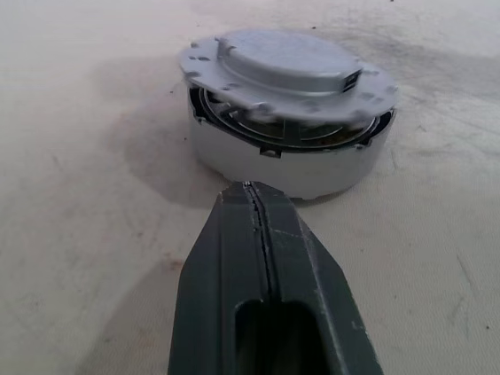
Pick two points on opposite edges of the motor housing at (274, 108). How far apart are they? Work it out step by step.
Actual size ≈ 7.7 cm
Edges: (186, 83), (386, 140)
Apparent size = sqrt((386 - 186)^2 + (140 - 83)^2) = 208 px
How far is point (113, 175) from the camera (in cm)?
12.9
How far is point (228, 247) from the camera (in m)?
0.065
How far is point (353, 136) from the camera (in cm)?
11.5
